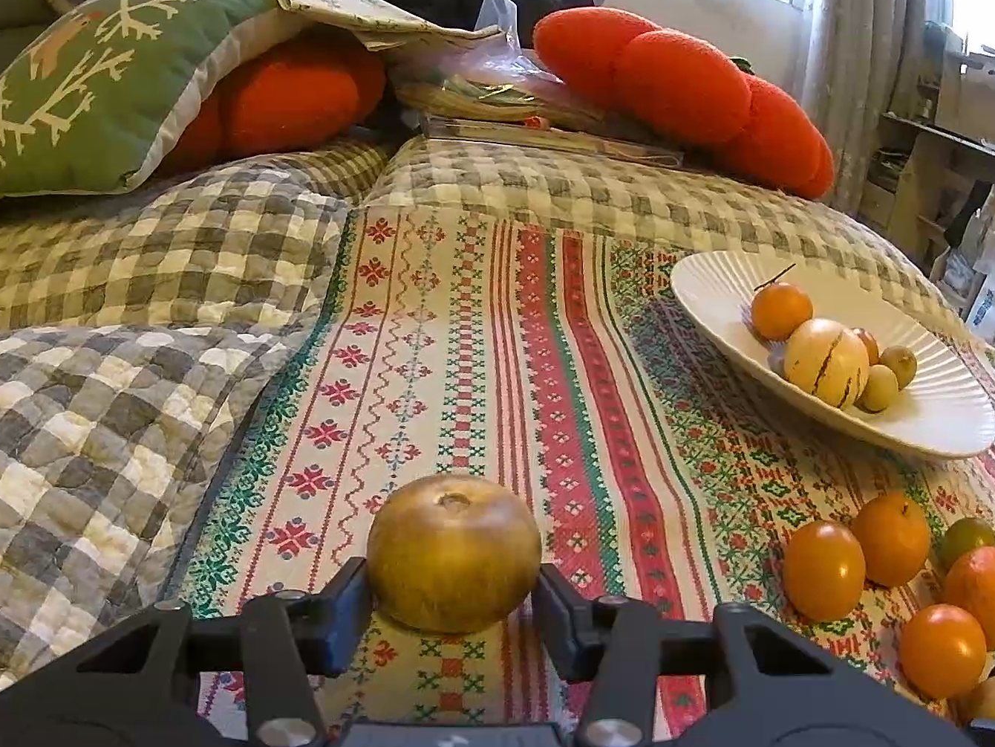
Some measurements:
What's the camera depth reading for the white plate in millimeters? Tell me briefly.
Estimated at 293 millimetres.

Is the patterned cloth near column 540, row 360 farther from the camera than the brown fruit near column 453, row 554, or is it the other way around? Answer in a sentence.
The patterned cloth sits farther back.

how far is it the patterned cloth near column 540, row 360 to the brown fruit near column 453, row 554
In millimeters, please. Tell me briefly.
~172 millimetres

